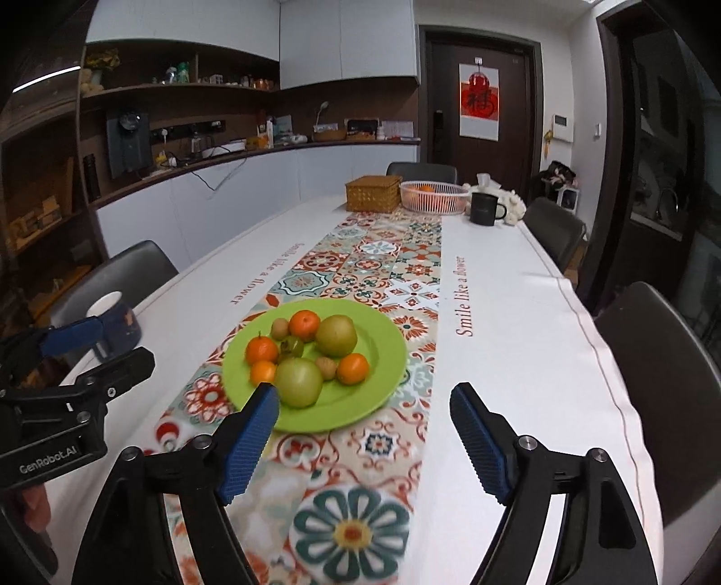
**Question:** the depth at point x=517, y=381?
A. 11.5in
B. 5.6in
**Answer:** A

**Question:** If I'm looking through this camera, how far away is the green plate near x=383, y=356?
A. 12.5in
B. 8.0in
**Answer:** A

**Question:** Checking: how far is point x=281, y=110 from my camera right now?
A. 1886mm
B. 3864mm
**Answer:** A

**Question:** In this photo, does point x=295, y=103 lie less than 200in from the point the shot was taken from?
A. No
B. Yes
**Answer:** B

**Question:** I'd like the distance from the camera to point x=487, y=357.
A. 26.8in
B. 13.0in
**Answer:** B

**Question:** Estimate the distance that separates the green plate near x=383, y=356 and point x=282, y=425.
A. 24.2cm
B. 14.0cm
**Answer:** B

